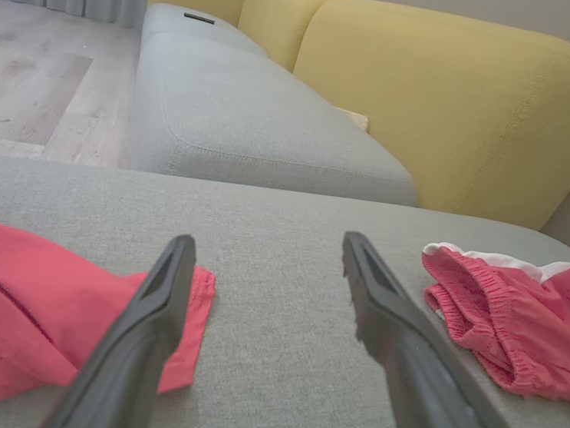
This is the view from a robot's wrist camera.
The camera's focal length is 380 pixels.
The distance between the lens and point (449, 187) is 32 inches.
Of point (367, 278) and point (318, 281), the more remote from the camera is point (318, 281).
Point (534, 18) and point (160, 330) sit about 51 inches from each other.
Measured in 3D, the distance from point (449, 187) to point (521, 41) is 12 inches.
